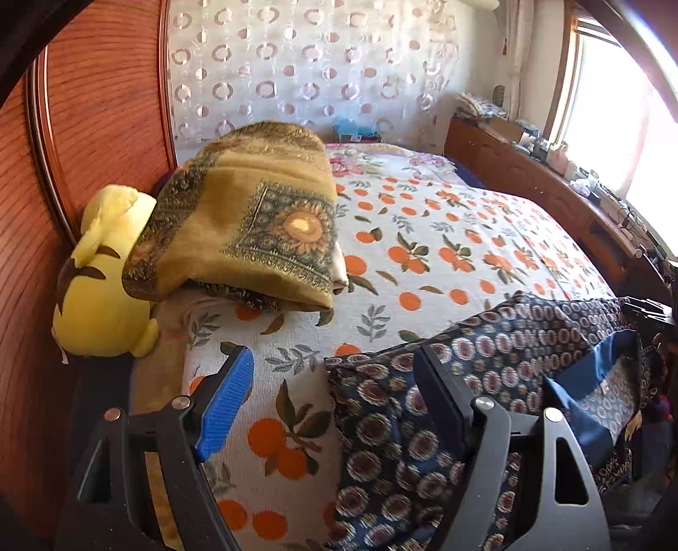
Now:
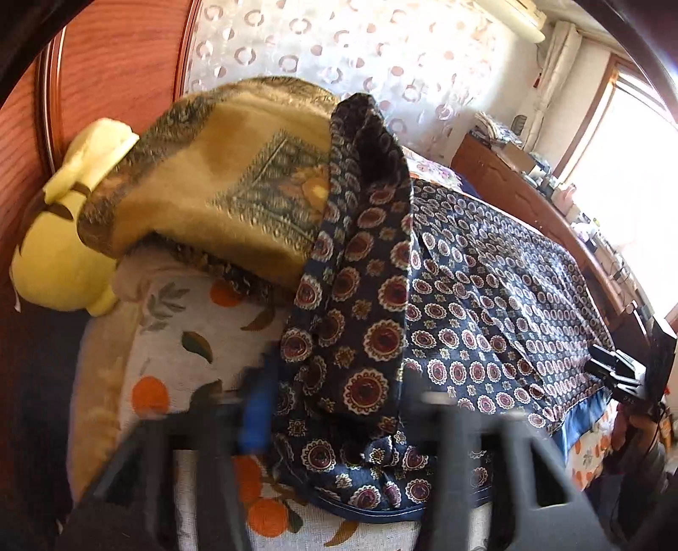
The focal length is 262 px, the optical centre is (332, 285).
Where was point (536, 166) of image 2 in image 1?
[524, 133]
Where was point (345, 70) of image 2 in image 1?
[320, 83]
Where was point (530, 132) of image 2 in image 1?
[511, 100]
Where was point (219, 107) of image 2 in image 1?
[210, 172]
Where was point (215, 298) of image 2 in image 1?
[239, 316]
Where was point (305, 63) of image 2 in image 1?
[281, 86]
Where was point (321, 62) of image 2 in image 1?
[296, 82]
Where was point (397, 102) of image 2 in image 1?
[378, 103]
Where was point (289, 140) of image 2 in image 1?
[269, 187]
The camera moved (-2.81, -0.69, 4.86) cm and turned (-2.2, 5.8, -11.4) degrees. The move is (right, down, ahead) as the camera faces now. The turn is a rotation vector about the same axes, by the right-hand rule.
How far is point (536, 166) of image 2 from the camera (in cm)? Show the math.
Same point in image 1: (524, 133)
Lens distortion: too large to triangulate
Depth by eye ≈ 122.0 cm
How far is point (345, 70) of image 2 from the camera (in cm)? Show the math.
Same point in image 1: (320, 83)
Lens distortion: too large to triangulate
Depth by eye ≈ 134.5 cm
